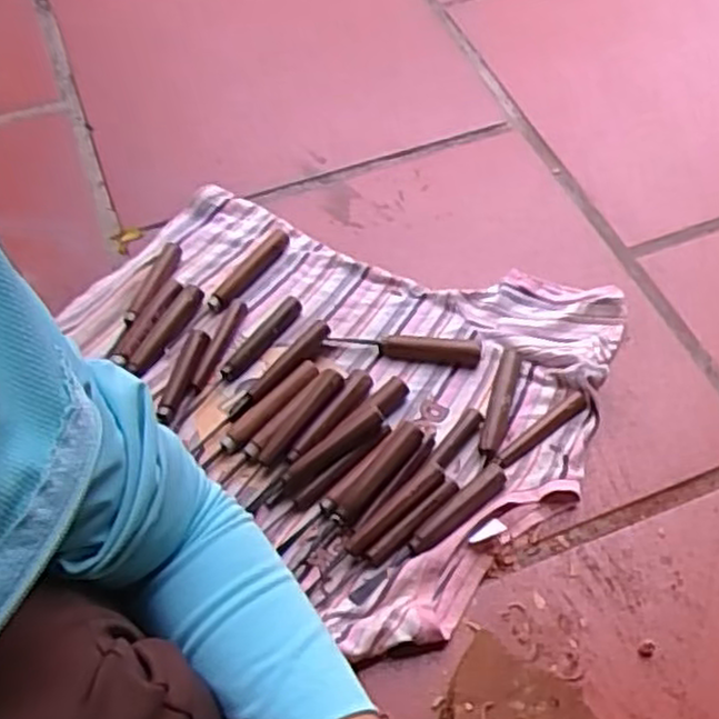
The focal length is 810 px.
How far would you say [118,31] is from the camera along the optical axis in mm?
1305

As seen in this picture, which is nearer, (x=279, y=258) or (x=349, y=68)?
(x=279, y=258)

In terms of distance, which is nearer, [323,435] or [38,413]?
[38,413]

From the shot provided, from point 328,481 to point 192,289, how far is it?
11.32 inches

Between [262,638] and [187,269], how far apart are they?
656mm

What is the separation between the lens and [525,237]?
920 millimetres

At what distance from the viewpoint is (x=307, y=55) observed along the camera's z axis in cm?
120.7

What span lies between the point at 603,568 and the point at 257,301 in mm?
453

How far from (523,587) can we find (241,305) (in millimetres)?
420

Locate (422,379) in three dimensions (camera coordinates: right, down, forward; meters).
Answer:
(0.064, 0.020, 0.812)

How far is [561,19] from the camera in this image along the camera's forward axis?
1209 mm

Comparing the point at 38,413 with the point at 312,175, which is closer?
the point at 38,413

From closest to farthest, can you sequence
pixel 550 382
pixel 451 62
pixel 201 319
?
pixel 550 382, pixel 201 319, pixel 451 62

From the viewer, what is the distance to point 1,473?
20.4 cm

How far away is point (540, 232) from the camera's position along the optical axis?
0.927 m

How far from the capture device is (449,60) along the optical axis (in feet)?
3.795

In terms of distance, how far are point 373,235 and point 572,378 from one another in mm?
306

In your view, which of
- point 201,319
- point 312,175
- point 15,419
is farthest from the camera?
point 312,175

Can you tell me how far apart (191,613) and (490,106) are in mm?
895

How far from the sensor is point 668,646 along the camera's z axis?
64.3 centimetres

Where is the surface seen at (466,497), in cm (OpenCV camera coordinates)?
(9.5, 12.3, 71.5)

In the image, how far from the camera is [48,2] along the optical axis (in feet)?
4.367

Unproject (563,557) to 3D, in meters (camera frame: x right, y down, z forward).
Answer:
(0.179, 0.173, 0.697)
